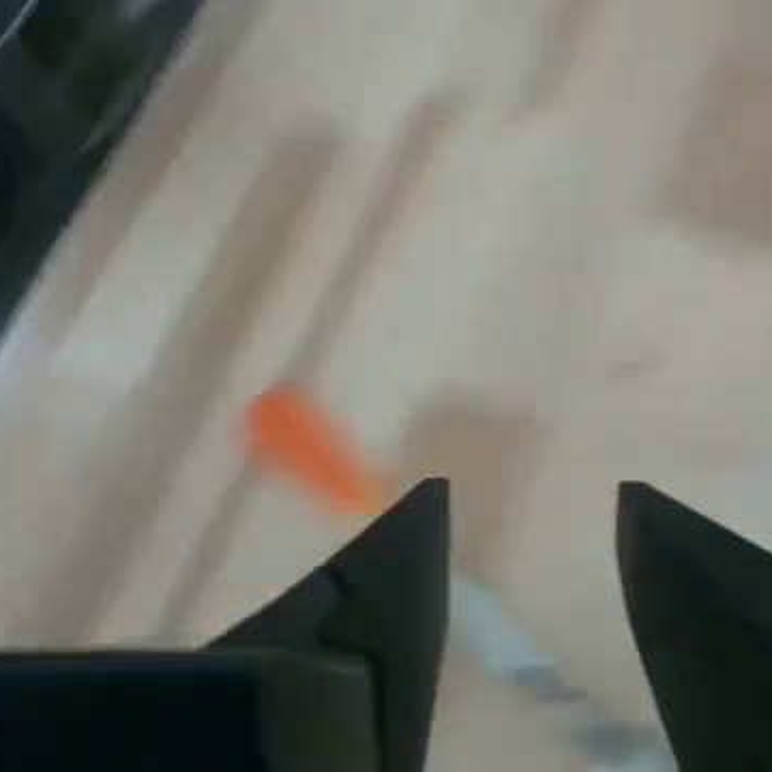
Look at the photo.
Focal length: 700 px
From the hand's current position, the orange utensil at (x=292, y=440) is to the left.
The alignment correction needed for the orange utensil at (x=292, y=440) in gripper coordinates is 6.4 centimetres left and 3.3 centimetres down.
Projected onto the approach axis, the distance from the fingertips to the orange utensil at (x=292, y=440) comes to 9.6 centimetres.
